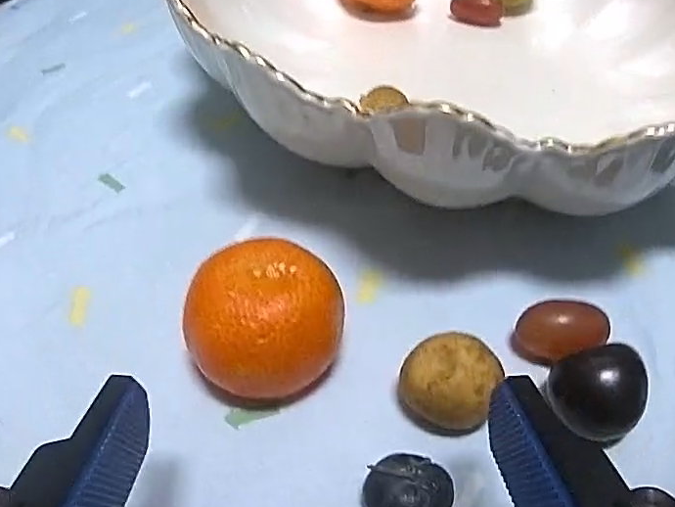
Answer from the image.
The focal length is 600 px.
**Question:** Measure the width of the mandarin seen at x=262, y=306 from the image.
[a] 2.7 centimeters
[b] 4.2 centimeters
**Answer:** b

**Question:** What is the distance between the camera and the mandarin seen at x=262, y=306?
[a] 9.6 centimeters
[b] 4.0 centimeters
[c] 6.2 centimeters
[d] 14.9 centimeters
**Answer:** d

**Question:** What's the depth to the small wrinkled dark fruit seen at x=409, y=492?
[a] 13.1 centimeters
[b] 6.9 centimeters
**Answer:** a

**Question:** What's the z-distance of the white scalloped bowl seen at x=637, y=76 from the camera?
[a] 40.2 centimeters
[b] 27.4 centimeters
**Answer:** b

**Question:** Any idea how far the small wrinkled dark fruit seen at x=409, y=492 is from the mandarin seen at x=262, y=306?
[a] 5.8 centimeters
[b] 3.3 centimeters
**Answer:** a

